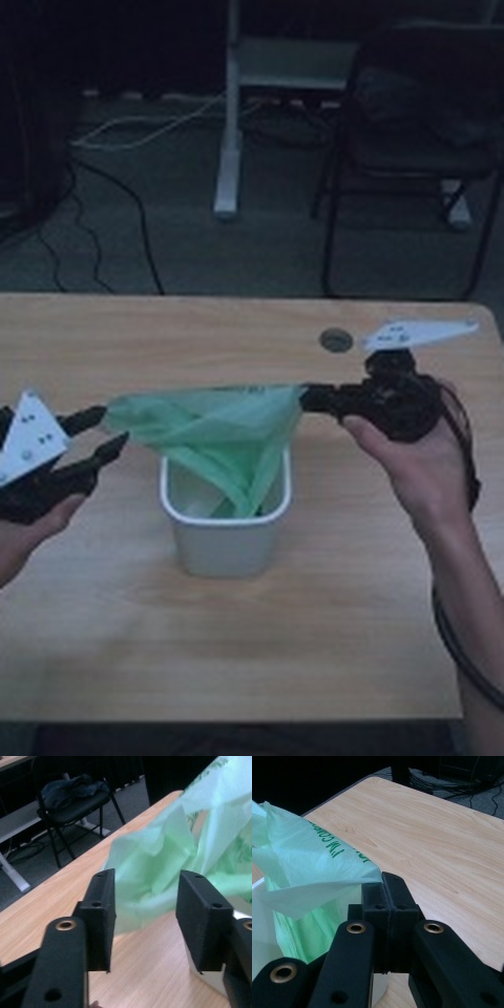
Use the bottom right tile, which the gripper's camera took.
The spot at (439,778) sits 1657 millimeters from the camera.
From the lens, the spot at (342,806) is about 561 millimeters away.
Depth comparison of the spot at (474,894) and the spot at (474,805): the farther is the spot at (474,805).
